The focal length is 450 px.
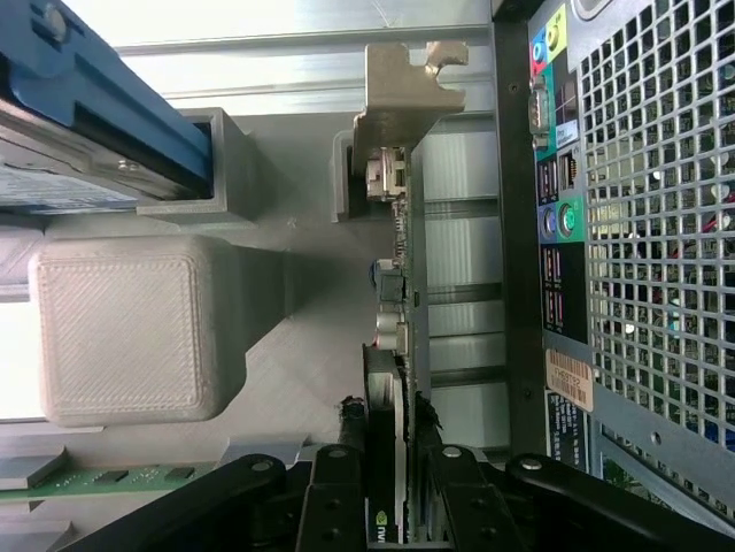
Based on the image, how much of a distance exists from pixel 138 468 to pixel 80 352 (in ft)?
0.55

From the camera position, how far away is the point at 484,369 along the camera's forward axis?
0.22m

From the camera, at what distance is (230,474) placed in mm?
94

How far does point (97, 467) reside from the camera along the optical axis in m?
0.20

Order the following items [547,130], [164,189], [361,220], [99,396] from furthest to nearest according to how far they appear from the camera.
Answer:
[361,220]
[547,130]
[164,189]
[99,396]

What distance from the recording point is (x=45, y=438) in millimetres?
201

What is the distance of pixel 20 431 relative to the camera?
0.20 m

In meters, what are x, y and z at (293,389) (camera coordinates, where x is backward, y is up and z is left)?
(-0.209, -0.050, 0.034)

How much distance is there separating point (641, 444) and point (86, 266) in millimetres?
150

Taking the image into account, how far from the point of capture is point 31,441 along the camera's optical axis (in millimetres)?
200

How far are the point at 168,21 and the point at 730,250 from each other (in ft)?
0.76

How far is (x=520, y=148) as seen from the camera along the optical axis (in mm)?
193

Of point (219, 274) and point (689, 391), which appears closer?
point (219, 274)

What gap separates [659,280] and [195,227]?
0.581 ft

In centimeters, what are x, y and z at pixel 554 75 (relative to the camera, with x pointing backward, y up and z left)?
(-17.1, 7.9, -7.2)

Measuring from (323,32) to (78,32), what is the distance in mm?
141

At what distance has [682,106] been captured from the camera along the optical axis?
109mm

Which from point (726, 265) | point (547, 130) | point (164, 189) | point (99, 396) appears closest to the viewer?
point (99, 396)

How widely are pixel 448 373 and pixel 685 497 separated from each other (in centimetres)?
10.5

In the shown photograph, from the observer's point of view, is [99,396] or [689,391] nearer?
[99,396]

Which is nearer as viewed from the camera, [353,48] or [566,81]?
[566,81]

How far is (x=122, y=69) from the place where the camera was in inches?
4.14

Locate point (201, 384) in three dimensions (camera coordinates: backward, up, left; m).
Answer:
(-0.067, -0.015, 0.025)
